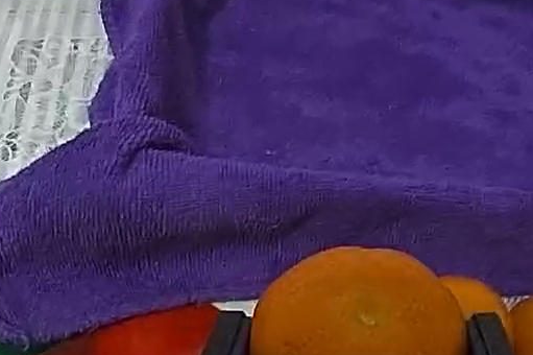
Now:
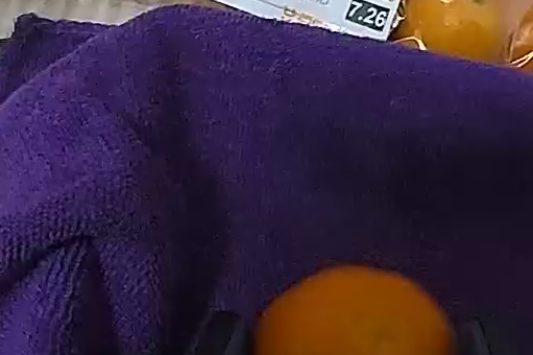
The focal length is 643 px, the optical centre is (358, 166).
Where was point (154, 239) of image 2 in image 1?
out of view
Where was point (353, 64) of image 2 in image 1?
out of view
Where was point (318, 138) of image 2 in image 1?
out of view
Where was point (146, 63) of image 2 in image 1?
out of view
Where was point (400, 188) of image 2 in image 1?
out of view
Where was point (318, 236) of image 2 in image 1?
out of view
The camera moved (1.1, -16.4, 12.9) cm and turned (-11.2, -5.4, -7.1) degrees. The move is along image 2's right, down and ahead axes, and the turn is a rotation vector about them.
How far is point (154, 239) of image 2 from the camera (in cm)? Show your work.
Match in image 1: out of view, so can't triangulate
Depth by eye ≈ 11.8 cm
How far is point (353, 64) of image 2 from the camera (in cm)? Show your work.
Match in image 1: out of view, so can't triangulate
Depth by eye ≈ 14.7 cm
